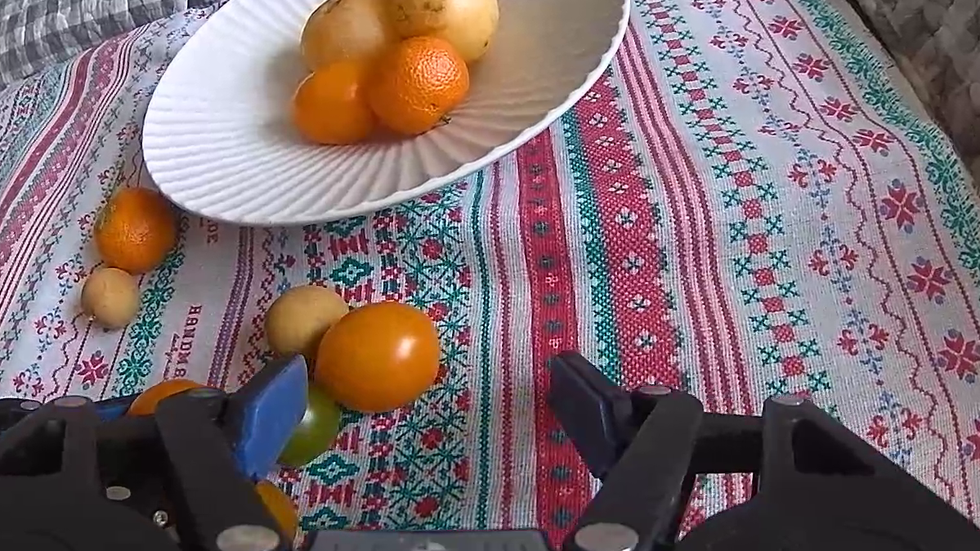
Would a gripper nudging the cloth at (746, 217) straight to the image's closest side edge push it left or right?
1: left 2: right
2
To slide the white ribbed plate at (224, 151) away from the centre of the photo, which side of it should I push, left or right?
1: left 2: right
2
